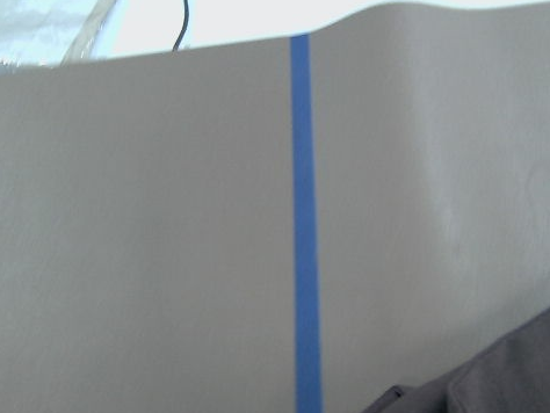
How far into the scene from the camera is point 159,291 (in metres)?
0.249

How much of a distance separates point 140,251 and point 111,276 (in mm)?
18

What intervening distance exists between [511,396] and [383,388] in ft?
0.153

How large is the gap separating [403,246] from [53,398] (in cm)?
16.4

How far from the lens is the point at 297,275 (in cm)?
23.8

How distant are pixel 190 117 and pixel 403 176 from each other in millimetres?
122

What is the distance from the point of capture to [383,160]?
261mm

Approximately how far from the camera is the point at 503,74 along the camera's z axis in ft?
0.905

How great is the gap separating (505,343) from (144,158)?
0.656 feet

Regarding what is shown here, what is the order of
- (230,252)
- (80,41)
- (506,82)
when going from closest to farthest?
(230,252), (506,82), (80,41)

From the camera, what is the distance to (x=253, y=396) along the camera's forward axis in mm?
214

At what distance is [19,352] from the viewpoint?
248 millimetres

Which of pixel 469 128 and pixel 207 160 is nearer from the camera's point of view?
pixel 469 128

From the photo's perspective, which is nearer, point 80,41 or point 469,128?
point 469,128

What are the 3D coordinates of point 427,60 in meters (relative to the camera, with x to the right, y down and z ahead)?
(0.082, -0.078, 0.289)

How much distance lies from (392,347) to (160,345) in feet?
0.327

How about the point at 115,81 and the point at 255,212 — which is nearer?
the point at 255,212

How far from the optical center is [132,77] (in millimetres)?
330

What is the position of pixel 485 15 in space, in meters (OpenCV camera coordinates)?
(0.117, -0.107, 0.300)

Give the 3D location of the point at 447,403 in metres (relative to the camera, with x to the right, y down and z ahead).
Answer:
(0.061, 0.070, 0.184)

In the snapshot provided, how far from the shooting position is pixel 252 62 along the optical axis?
1.032ft

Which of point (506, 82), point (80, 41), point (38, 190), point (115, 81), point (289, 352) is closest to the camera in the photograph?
point (289, 352)

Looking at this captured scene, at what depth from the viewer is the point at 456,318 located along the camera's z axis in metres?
0.213
